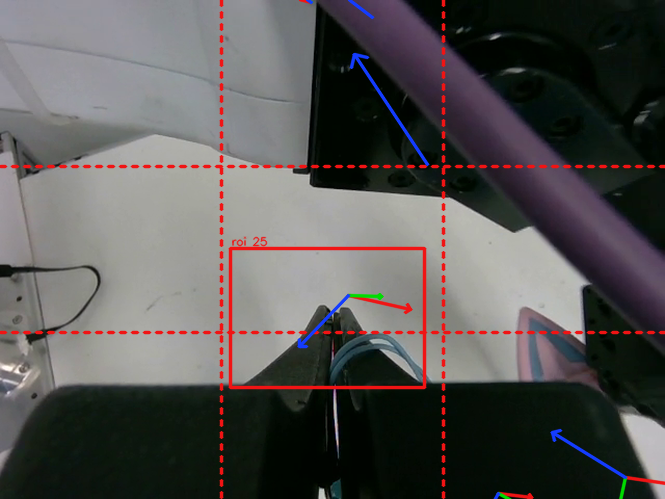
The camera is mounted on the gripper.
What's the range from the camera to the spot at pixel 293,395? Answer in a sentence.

The camera is 74mm from the spot at pixel 293,395.

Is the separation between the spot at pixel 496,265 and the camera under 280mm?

Nope.

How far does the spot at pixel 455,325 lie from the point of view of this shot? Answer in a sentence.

Its depth is about 471mm.

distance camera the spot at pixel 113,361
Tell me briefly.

About 451mm.

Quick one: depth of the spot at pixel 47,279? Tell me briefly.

About 493mm.

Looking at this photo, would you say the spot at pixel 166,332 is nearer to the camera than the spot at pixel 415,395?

Nope.

